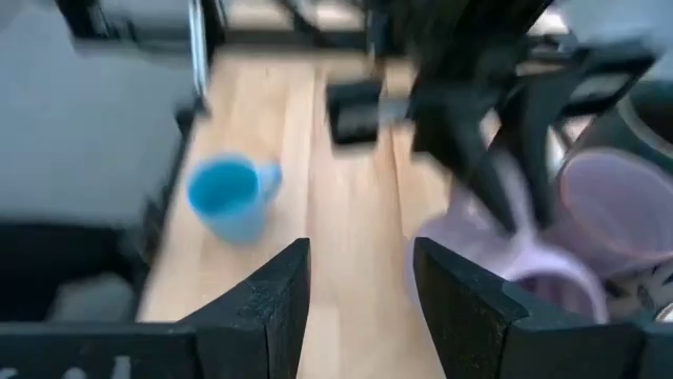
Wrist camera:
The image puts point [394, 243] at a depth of 47.7 cm.
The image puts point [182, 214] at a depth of 49.2 cm.
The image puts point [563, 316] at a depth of 6.0 cm.
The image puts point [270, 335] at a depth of 6.0 cm.
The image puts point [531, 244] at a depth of 17.9 cm.
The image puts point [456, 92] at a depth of 18.0 cm.
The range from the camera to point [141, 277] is 43.9 cm.
